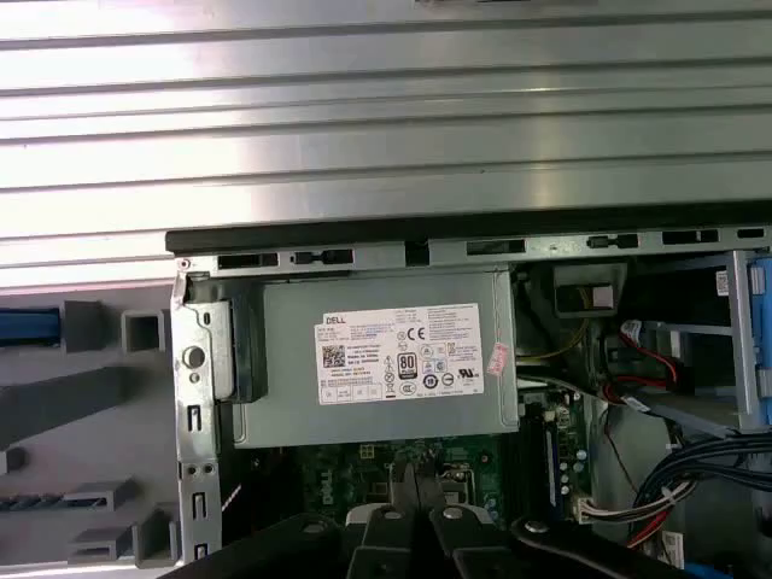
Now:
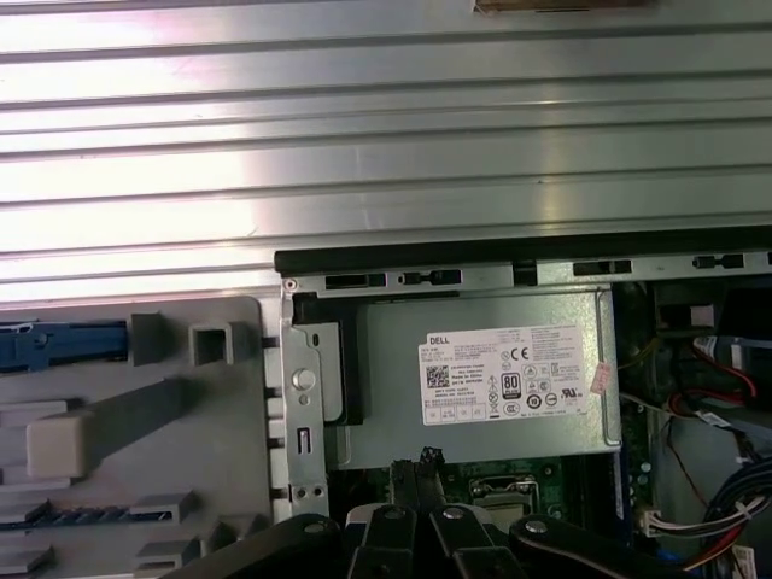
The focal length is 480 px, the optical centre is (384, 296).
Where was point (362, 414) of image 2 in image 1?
[257, 393]
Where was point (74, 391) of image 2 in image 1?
[13, 378]
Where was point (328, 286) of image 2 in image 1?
[221, 265]
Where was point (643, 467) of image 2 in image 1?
[579, 455]
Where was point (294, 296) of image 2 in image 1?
[188, 275]
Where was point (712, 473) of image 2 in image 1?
[648, 461]
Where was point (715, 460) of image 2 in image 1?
[649, 447]
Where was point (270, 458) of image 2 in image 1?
hidden
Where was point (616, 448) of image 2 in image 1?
[513, 428]
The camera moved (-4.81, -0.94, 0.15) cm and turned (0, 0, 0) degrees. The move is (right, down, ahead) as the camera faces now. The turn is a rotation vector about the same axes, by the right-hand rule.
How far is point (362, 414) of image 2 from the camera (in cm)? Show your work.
In image 1: (257, 393)
Lens distortion: small
Corrected for the turn = (257, 393) rotated by (0, 0, 0) degrees = (257, 393)
Disparity in x = 257 − 362 = -105 px
Pixels from centre = 257 − 384 = -127 px
Depth = (focal length × move right − pixels from centre × move ahead) / disparity = (480 × (-4.81) − (-127) × 0.15) / (-105) = (-2308.8 − (-19.05)) / (-105) = -2289.75 / (-105) = 21.8 cm
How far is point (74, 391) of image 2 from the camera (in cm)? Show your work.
In image 1: (13, 378)
Lens distortion: small
Corrected for the turn = (13, 378) rotated by (0, 0, 0) degrees = (13, 378)
Disparity in x = 13 − 74 = -61 px
Pixels from centre = 13 − 384 = -371 px
Depth = (focal length × move right − pixels from centre × move ahead) / disparity = (480 × (-4.81) − (-371) × 0.15) / (-61) = (-2308.8 − (-55.65)) / (-61) = -2253.15 / (-61) = 36.9 cm
